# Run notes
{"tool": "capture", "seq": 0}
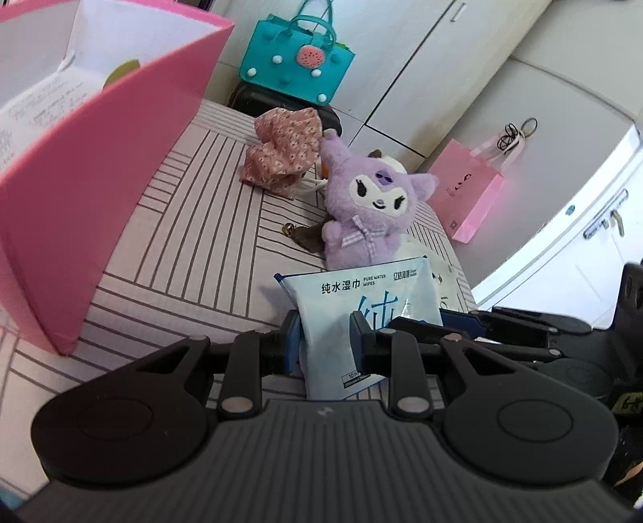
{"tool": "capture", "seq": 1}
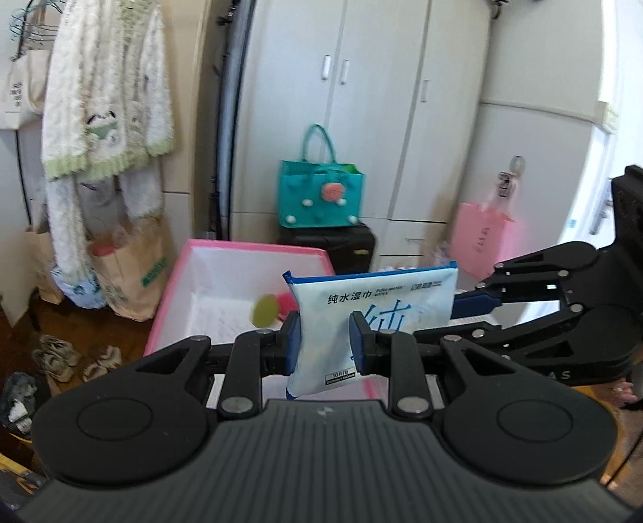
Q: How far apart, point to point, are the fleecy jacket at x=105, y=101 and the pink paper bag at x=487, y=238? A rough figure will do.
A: ~1378 millimeters
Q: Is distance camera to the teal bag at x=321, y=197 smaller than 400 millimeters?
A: no
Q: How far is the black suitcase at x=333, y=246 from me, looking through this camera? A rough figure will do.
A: The black suitcase at x=333, y=246 sits about 1062 millimeters away.
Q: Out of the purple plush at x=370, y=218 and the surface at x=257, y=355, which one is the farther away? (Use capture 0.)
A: It would be the purple plush at x=370, y=218.
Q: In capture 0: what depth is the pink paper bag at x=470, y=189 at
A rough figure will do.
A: It's roughly 872 millimeters from the lens.
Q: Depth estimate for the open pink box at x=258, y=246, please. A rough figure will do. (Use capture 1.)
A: Looks like 431 millimeters.
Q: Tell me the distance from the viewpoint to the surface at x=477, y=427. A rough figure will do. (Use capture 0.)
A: Its depth is about 47 millimeters.
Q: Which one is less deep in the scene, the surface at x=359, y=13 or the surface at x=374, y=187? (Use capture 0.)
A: The surface at x=374, y=187 is closest.
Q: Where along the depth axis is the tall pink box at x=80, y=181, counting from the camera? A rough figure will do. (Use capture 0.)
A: It's roughly 75 millimeters from the lens.
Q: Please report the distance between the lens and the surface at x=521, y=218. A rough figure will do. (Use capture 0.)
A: Approximately 747 millimeters.
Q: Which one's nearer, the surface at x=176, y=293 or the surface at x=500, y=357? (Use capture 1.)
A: The surface at x=500, y=357 is the nearer one.
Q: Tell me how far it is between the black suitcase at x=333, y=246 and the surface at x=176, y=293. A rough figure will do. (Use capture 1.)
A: Straight line: 762 millimeters.
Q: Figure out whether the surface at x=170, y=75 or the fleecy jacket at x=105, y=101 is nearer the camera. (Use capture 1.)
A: That would be the fleecy jacket at x=105, y=101.
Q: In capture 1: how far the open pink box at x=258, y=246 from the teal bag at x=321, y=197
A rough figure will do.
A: roughly 611 millimeters
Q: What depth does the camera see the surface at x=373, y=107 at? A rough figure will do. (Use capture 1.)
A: Around 1071 millimeters.
